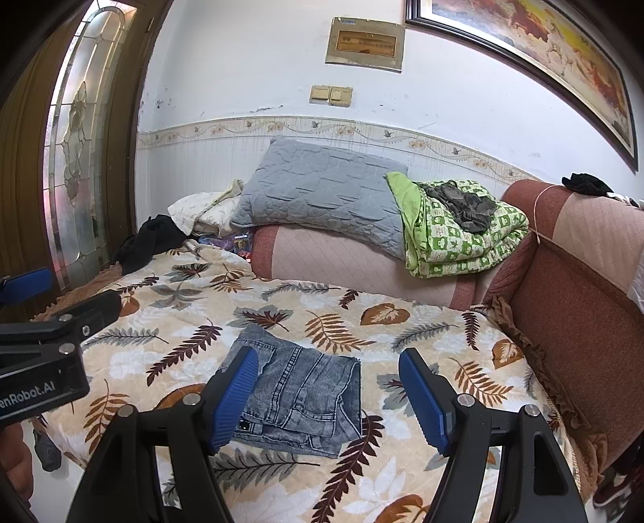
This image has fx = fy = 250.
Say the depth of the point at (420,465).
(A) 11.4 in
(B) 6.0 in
A

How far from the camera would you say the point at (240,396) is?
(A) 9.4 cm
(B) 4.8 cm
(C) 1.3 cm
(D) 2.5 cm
A

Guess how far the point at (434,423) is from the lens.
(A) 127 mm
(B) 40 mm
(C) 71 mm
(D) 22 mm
C

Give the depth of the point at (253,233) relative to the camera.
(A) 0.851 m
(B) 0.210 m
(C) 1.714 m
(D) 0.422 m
A

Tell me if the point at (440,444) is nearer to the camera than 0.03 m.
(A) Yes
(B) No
B

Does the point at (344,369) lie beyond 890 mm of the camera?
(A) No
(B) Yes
A

